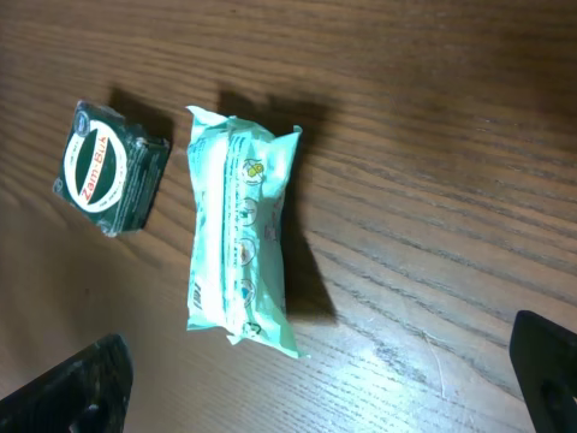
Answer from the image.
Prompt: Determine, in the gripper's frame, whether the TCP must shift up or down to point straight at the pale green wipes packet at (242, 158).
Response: Up.

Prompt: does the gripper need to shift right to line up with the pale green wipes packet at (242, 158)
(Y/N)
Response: N.

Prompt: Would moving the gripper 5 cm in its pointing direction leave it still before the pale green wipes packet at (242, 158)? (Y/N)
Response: Y.

